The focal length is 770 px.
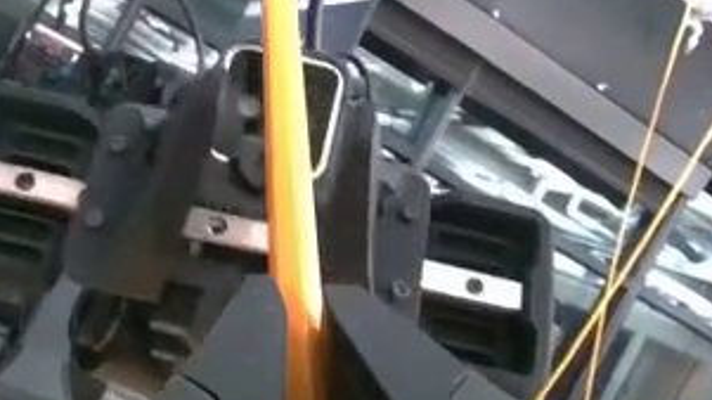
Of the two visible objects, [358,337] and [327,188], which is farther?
[327,188]

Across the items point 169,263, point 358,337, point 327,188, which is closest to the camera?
point 358,337

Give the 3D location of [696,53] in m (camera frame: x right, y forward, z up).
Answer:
(1.668, 4.077, 0.735)

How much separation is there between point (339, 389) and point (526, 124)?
3.893 metres

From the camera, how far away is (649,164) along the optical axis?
159.22 inches

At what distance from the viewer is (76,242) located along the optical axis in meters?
0.206

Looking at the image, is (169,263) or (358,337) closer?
(358,337)

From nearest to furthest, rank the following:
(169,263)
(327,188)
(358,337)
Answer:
(358,337), (327,188), (169,263)

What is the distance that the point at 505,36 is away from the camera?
146.46 inches

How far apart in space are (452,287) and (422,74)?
3.587 m

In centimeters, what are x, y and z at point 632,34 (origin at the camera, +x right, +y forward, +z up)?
(132.2, 393.9, 80.9)

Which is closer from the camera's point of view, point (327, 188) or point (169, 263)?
point (327, 188)

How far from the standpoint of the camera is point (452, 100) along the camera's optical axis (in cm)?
378.5

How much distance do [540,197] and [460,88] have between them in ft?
2.293

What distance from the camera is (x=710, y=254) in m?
4.475

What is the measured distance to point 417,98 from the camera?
12.295ft

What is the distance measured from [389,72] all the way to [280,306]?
11.999ft

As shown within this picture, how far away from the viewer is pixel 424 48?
145.01 inches

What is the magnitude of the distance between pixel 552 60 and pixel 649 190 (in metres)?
0.860

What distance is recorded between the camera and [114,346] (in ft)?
0.687

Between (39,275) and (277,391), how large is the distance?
0.526ft

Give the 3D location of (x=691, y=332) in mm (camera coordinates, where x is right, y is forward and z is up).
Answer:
(1793, 4503, -715)

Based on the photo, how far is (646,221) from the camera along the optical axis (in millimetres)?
4133
